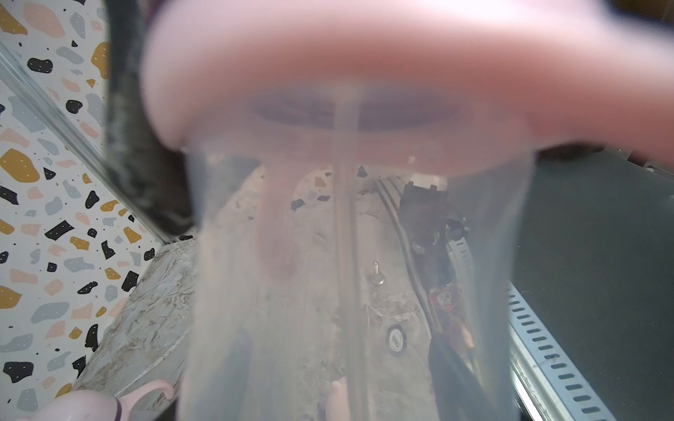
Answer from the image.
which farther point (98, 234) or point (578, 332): point (98, 234)
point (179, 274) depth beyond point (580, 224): 18.2 cm
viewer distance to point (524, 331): 34.8 cm
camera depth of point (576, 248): 41.6 cm
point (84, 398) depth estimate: 25.7 cm
